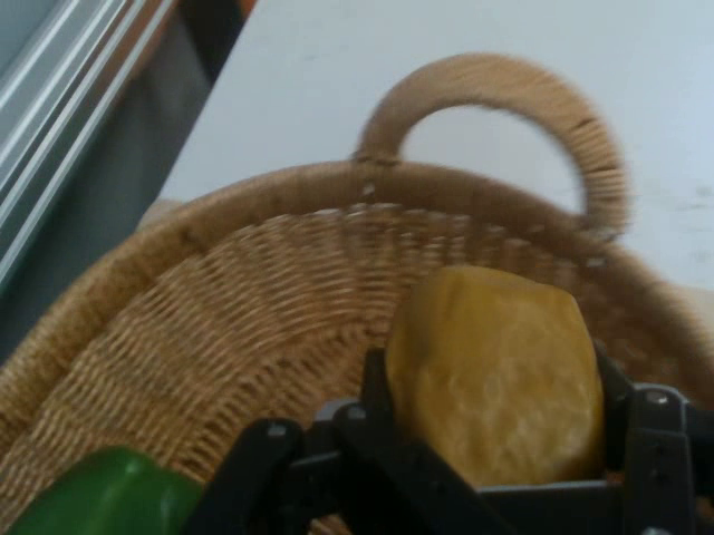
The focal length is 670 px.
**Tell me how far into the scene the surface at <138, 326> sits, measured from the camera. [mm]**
277 mm

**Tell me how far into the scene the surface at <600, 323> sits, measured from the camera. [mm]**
267 mm

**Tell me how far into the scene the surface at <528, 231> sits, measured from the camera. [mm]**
271 mm

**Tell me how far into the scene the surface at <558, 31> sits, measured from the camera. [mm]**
433 mm

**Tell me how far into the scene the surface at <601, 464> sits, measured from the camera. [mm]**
142 mm

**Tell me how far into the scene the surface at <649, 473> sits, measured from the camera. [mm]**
106 mm

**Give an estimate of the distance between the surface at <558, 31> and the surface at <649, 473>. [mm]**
382 mm

